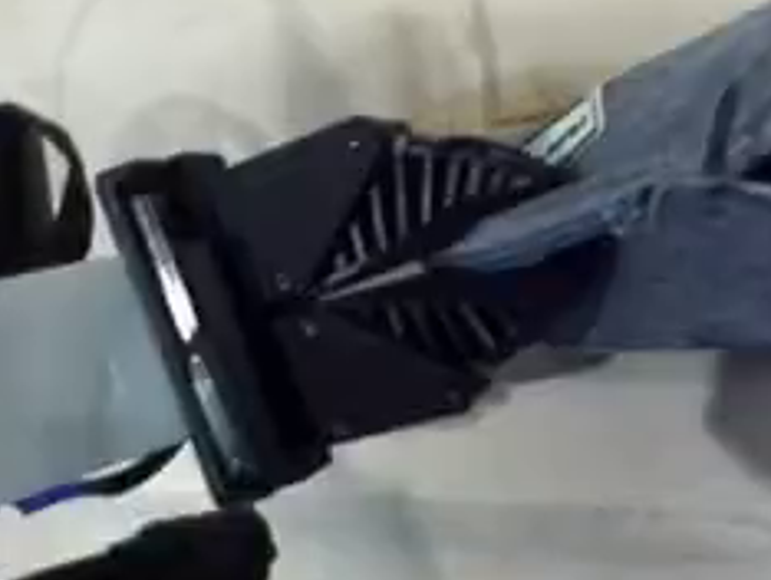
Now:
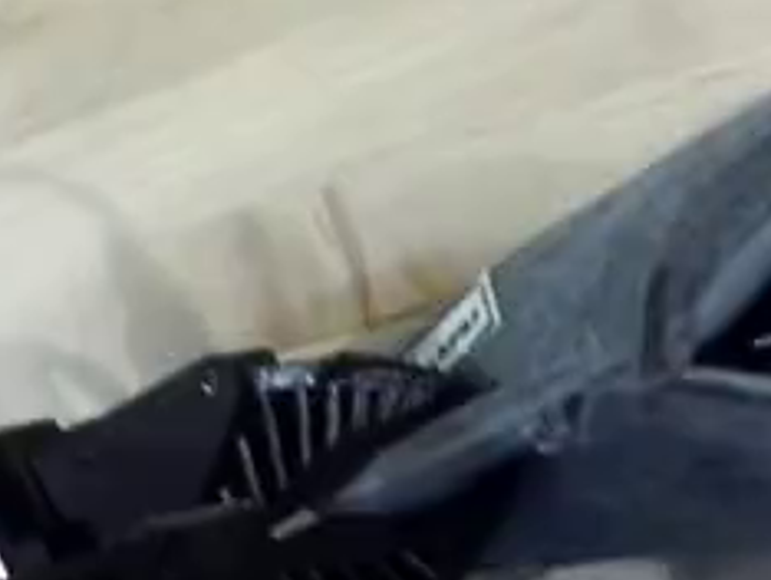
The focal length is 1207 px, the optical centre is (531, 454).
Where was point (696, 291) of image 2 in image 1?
[765, 115]
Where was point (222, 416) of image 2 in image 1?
[361, 169]
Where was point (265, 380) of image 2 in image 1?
[400, 145]
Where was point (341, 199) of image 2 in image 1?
[485, 9]
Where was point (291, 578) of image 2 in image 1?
[398, 313]
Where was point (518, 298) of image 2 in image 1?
[622, 110]
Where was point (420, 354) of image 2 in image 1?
[533, 148]
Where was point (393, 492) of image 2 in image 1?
[492, 253]
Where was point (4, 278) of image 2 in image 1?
[186, 40]
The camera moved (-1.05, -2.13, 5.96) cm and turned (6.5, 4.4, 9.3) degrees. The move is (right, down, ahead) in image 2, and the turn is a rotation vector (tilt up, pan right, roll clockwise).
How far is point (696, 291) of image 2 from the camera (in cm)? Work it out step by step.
Match in image 1: (765, 115)
Lens distortion: small
Without the rotation = (765, 115) rotated by (-6.5, -4.4, -9.3) degrees = (621, 236)
Parallax in x = 621 - 696 = -75 px
Pixels from centre = 621 - 531 = 90 px
Depth = (focal length * move right - pixels from centre * move ahead) / parallax = (1207 * (-1.05) - 90 * 5.96) / (-75) = (-1267.35 - 536.4) / (-75) = -1803.75 / (-75) = 24.1 cm
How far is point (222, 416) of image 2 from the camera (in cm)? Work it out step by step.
Match in image 1: (361, 169)
Lens distortion: small
Without the rotation = (361, 169) rotated by (-6.5, -4.4, -9.3) degrees = (237, 345)
Parallax in y = 345 - 416 = -71 px
Pixels from centre = 345 - 454 = -109 px
Depth = (focal length * move down - pixels from centre * move ahead) / parallax = (1207 * (-2.13) - (-109) * 5.96) / (-71) = (-2570.91 - (-649.64)) / (-71) = -1921.27 / (-71) = 27.1 cm
